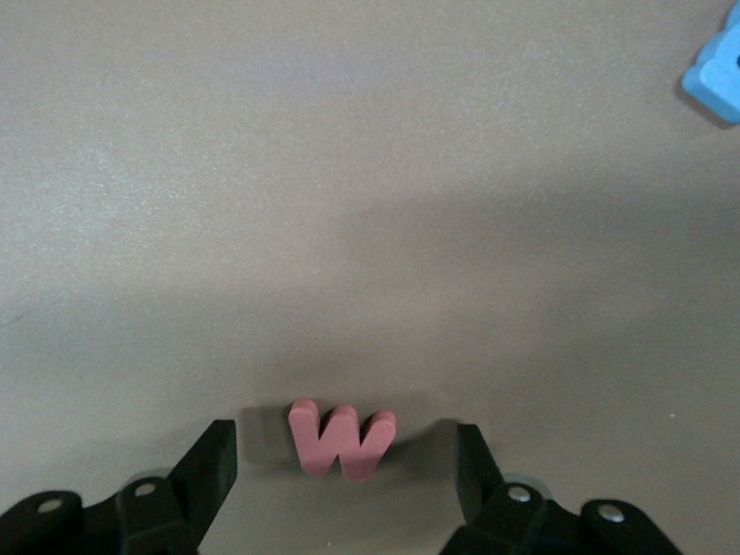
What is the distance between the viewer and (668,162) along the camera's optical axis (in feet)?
0.460

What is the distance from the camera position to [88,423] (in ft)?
0.516

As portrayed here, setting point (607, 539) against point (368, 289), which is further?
point (368, 289)

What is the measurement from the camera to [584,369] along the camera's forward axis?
5.98 inches

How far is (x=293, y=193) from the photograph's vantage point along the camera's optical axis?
0.143m

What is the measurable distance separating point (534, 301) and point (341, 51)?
10.0 cm

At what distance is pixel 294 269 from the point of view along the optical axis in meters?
0.147

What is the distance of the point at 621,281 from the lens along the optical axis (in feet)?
0.481

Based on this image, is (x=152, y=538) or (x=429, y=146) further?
(x=429, y=146)

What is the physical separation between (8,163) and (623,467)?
231 millimetres

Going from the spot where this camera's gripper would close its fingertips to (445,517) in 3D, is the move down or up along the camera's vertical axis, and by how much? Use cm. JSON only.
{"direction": "down", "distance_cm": 2.3}

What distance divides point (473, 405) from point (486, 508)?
5.2cm

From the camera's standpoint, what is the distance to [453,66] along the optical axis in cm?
13.6

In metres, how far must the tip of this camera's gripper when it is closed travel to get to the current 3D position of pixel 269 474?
0.028

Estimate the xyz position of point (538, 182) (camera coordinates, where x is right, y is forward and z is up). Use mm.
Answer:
(52, 142, 32)

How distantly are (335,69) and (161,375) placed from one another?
0.116m

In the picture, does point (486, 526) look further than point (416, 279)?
No

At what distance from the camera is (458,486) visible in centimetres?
14.7

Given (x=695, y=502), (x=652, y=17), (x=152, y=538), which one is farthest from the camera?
(x=695, y=502)

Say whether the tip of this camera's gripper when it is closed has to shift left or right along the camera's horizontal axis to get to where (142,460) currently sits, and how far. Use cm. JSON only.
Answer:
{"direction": "left", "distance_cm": 7.3}

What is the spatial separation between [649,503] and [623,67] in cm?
14.9

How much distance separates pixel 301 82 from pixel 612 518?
0.141 meters

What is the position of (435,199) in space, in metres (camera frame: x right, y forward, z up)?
(0.020, 0.143, 0.026)

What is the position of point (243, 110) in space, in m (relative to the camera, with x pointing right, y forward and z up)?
(-0.041, 0.139, 0.054)

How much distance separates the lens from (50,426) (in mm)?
158

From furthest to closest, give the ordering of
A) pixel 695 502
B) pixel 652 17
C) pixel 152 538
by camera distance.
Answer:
pixel 695 502 > pixel 652 17 > pixel 152 538

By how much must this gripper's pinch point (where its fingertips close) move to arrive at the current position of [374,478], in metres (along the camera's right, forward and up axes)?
(0.010, -0.005, -0.008)
